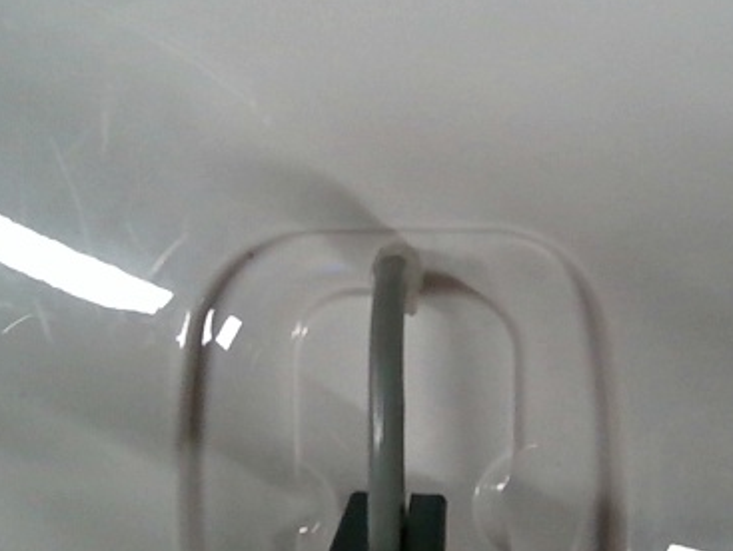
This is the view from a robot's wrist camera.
What's the z-distance of the spot at <12, 196> from the camera?

Approx. 17.0cm.

For this image, determine the depth of the spot at <266, 314>.

Approx. 17.1cm.

How far away from the viewer does the spot at <78, 332> sit?

Approx. 17.0cm.

What's the z-distance of the spot at <242, 56> from the camera?

Approx. 16.4cm.

